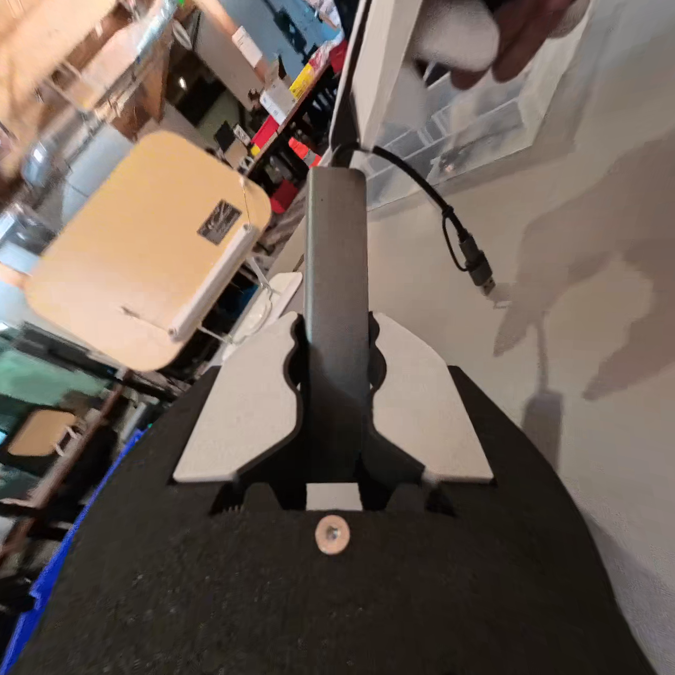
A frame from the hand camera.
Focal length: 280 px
Give the depth of the slim grey metal USB hub at [336, 277] relative to the camera. -> 12.2 centimetres
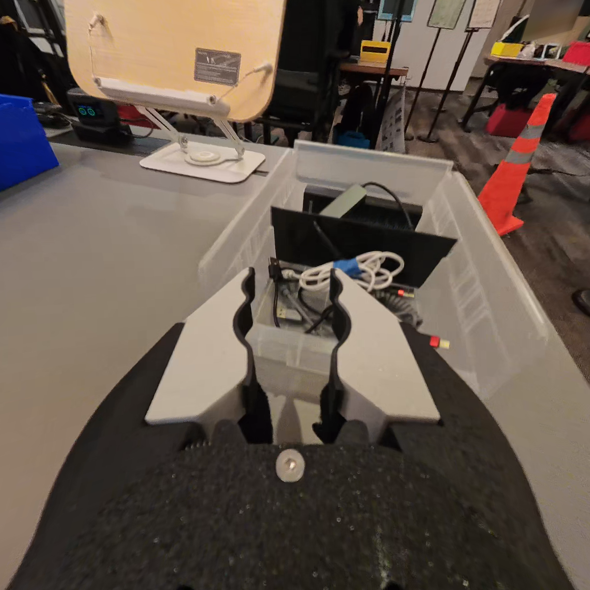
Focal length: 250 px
Give the depth of the hub at [346, 199] relative to the camera. -> 33.1 centimetres
